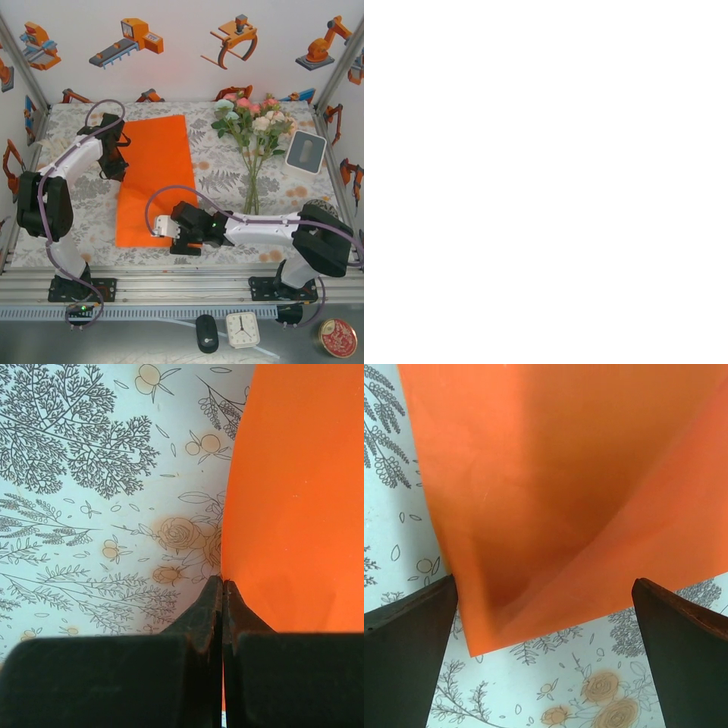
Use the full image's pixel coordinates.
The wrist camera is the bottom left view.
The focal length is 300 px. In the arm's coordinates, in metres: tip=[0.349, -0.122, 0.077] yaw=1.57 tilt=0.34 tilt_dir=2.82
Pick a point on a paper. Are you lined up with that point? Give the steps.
Paper: pixel (344, 500)
Spot straight below the gripper: (212, 523)
Error right in the picture: about 0.067 m
Error up in the picture: about 0.033 m
Picture right, in the arm's axes = (cos(yaw), sin(yaw)) = (cos(1.57), sin(1.57)) = (0.001, 1.000)
Picture up, in the arm's axes = (-sin(yaw), cos(yaw)) = (-1.000, 0.001)
Move = error right * picture right + error up * picture up = 0.067 * (0.001, 1.000) + 0.033 * (-1.000, 0.001) = (-0.033, 0.067) m
Target = tip + move = (0.349, -0.122) + (-0.033, 0.067) = (0.316, -0.055) m
Length of the move = sqrt((-0.033)^2 + 0.067^2) = 0.075 m
Lined up (within 0.02 m)? 0.075 >= 0.02, so no
